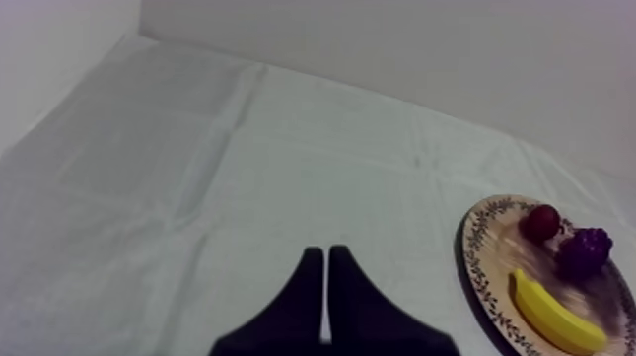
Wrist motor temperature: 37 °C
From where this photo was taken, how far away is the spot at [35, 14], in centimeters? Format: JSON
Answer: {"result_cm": 33.4}
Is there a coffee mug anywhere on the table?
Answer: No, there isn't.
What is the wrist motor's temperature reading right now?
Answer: The wrist motor temperature reads 37 °C.
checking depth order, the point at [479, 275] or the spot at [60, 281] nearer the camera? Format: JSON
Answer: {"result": "spot at [60, 281]"}
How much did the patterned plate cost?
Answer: The photo can't tell me that.
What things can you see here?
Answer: I can see a round plate with a patterned rim holding a yellow banana, a dark red round fruit and a bumpy purple item, plus a white covered surface and dark gripper fingers.
